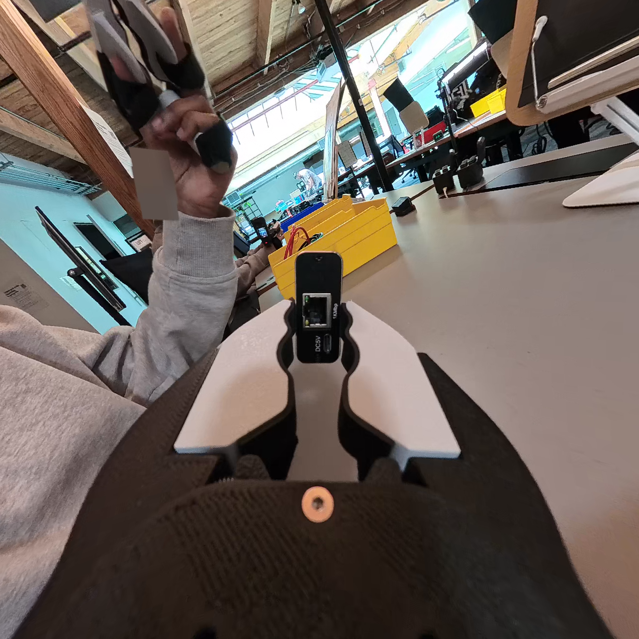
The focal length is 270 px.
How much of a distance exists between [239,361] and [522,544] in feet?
0.264

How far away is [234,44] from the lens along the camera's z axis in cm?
448.0

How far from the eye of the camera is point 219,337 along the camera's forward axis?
0.396 metres

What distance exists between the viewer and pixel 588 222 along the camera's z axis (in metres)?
0.321

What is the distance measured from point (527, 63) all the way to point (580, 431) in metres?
0.439

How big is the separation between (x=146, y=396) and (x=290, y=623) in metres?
0.393

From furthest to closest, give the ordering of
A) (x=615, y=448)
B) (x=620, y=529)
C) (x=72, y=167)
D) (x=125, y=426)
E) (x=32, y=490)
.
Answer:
(x=72, y=167) → (x=125, y=426) → (x=32, y=490) → (x=615, y=448) → (x=620, y=529)

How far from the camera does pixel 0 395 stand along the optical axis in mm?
209

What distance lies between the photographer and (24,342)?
0.271 m

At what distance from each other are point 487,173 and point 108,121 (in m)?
6.095

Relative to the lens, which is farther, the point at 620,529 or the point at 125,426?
the point at 125,426

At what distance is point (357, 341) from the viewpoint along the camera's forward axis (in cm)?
10.1

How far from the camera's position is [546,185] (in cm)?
46.8

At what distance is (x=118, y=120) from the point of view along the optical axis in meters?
4.524

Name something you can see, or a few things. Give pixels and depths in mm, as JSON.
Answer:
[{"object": "grey table", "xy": [501, 311], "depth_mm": 275}, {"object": "white laptop stand", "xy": [605, 186], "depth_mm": 362}, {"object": "yellow bin", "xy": [349, 235], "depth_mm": 564}, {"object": "small black switch", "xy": [319, 273], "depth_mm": 125}, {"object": "grey sleeve", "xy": [193, 276], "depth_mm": 329}]

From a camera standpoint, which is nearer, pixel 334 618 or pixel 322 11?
pixel 334 618

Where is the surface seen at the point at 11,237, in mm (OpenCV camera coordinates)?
(-3624, -969, 3154)

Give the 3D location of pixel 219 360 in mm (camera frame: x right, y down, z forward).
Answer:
(-33, 14, 90)
